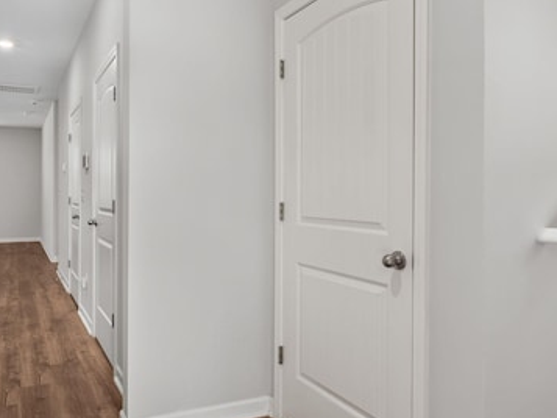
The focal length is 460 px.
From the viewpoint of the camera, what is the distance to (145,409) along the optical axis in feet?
7.05

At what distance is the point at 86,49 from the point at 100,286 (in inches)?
84.8

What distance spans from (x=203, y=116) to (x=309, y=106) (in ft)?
1.72

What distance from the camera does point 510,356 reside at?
1549mm

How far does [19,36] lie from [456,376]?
14.9ft

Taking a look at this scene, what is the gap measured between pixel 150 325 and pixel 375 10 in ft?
5.52

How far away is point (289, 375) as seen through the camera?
7.75 feet

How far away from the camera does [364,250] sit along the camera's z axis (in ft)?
6.21

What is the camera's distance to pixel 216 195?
2309 millimetres

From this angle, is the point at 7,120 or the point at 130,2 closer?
the point at 130,2

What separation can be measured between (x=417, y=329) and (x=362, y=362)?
0.34 metres

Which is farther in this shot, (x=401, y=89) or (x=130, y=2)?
(x=130, y=2)

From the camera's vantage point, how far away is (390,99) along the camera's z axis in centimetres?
175

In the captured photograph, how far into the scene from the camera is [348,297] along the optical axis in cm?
199

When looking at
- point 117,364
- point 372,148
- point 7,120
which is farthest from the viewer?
point 7,120

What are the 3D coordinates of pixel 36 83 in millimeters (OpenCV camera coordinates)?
(-3365, -1749, 5772)

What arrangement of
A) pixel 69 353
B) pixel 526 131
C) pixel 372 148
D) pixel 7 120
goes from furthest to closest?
pixel 7 120
pixel 69 353
pixel 372 148
pixel 526 131

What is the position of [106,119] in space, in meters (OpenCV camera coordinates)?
(-1.18, -0.62, 2.95)

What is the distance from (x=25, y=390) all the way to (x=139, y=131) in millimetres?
1705

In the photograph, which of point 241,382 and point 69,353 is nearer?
point 241,382

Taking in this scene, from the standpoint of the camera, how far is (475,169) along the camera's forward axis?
1.50m

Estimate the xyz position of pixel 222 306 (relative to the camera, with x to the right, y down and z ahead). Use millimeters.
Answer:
(-302, 493, 2347)

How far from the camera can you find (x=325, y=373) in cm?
212
